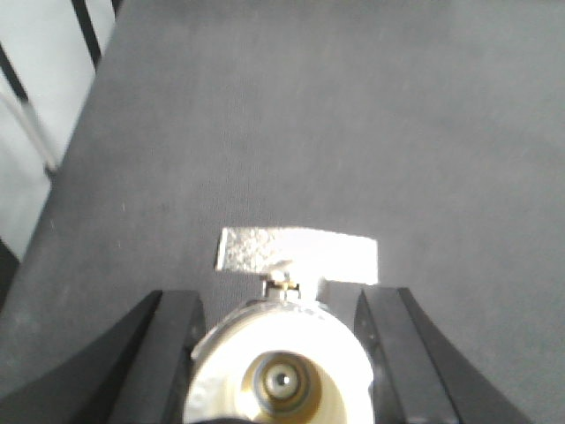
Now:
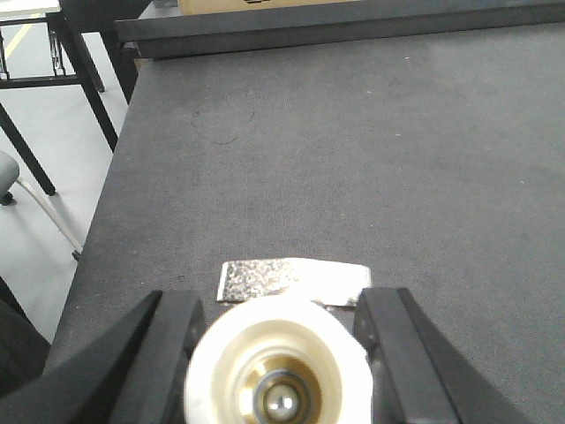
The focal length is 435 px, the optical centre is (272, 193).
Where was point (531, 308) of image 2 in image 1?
[515, 279]
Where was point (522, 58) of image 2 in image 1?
[542, 22]
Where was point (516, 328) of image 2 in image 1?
[499, 297]
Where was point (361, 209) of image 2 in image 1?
[359, 160]
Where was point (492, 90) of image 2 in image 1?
[508, 52]
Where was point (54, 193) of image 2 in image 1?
[26, 99]
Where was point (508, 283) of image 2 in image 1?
[497, 253]
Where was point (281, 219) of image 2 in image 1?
[275, 159]
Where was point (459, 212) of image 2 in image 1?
[458, 175]
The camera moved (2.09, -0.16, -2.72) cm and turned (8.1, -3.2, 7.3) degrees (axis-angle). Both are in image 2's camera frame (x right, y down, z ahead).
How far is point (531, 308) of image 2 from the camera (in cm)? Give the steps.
Match in image 1: (515, 279)
Lens distortion: small
With the camera's turn undone = (515, 279) rotated by (-8.1, 3.2, -7.3) degrees = (571, 313)
Parallax in x = 571 - 531 = 40 px
Pixels from centre = 571 - 272 = 299 px
Depth = (focal length · move right - pixels from centre · move ahead) / parallax = (435 · 2.09 - 299 · (-2.72)) / 40 = (909.15 - (-813.28)) / 40 = 1722.43 / 40 = 43.1 cm
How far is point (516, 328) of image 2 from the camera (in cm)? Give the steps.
Match in image 1: (499, 297)
Lens distortion: small
With the camera's turn undone = (499, 297) rotated by (-8.1, 3.2, -7.3) degrees = (558, 335)
Parallax in x = 558 - 516 = 42 px
Pixels from centre = 558 - 272 = 286 px
Depth = (focal length · move right - pixels from centre · move ahead) / parallax = (435 · 2.09 - 286 · (-2.72)) / 42 = (909.15 - (-777.92)) / 42 = 1687.07 / 42 = 40.2 cm
